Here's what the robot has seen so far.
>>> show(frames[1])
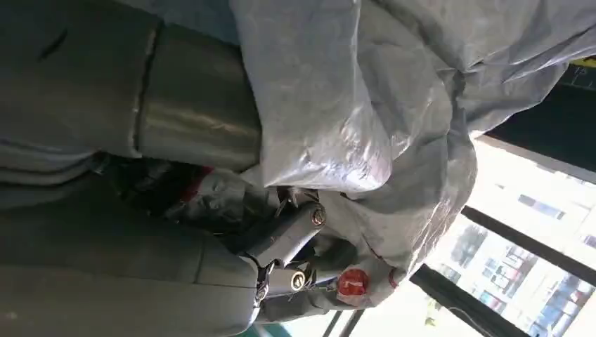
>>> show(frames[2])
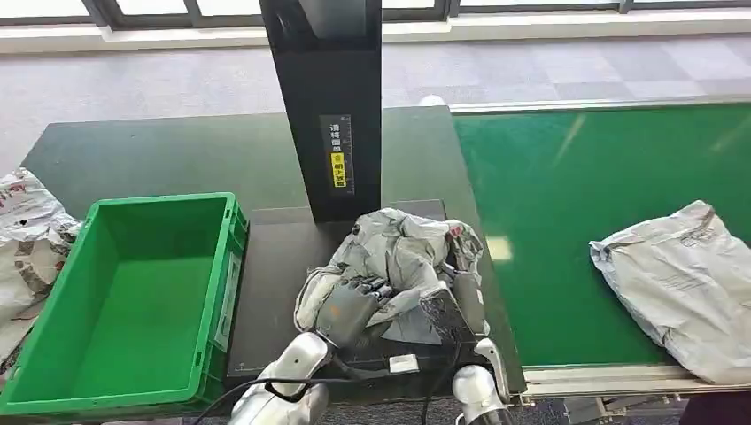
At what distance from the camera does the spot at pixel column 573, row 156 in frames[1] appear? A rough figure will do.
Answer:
The z-distance from the camera to the spot at pixel column 573, row 156 in frames[1] is 19 cm.
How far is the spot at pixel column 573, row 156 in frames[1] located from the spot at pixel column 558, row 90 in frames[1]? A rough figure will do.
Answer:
The Euclidean distance from the spot at pixel column 573, row 156 in frames[1] to the spot at pixel column 558, row 90 in frames[1] measures 5 cm.
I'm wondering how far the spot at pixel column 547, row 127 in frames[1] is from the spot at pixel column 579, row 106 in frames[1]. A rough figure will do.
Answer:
The direct distance between the spot at pixel column 579, row 106 in frames[1] and the spot at pixel column 547, row 127 in frames[1] works out to 2 cm.
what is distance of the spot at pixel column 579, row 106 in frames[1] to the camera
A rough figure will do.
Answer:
The camera sees the spot at pixel column 579, row 106 in frames[1] at a depth of 19 cm.
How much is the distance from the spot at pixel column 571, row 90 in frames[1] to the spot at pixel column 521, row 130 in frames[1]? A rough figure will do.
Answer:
Straight-line distance, the spot at pixel column 571, row 90 in frames[1] to the spot at pixel column 521, row 130 in frames[1]: 4 cm.
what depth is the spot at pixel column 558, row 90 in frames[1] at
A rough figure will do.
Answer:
The distance from the camera to the spot at pixel column 558, row 90 in frames[1] is 20 cm.
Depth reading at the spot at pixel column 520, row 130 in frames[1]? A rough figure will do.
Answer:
The camera is separated from the spot at pixel column 520, row 130 in frames[1] by 21 cm.
